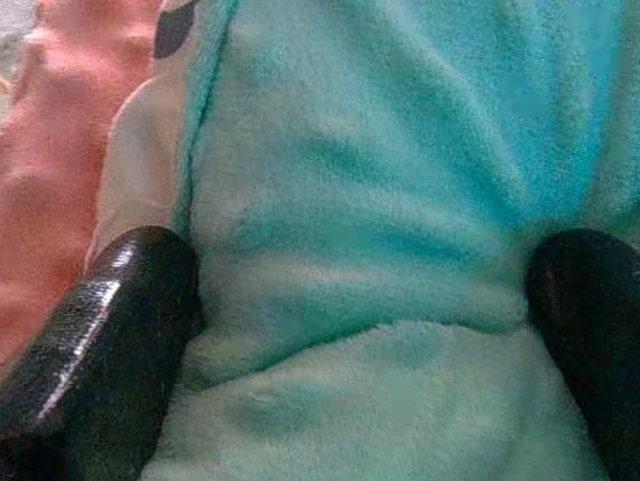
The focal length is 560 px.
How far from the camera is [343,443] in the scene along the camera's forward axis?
6.8cm

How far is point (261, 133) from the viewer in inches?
3.34

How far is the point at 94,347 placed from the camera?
0.065 meters

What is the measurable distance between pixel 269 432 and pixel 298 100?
0.047 metres

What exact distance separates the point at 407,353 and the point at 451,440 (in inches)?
0.49

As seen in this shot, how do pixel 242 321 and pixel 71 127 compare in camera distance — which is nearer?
pixel 242 321

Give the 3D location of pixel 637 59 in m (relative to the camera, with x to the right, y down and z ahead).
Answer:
(0.053, -0.030, 0.090)

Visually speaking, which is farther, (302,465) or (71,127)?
(71,127)

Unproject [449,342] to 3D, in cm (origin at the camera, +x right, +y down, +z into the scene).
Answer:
(1.9, 1.5, 8.1)

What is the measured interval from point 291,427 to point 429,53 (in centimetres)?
5.8

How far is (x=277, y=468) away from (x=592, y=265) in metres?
0.055

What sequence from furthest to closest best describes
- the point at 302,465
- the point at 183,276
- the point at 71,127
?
the point at 71,127
the point at 183,276
the point at 302,465

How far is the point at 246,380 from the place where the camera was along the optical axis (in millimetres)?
77

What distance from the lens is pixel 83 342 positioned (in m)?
0.066

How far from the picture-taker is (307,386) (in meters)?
0.072

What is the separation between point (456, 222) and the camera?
8.6cm

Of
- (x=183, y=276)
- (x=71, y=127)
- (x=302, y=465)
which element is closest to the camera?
(x=302, y=465)

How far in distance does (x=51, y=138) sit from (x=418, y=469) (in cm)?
12.2

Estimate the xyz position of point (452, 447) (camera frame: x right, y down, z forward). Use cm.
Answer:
(1.7, 2.7, 7.2)

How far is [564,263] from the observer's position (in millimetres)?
88

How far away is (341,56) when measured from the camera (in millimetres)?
85

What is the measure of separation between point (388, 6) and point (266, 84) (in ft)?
0.075
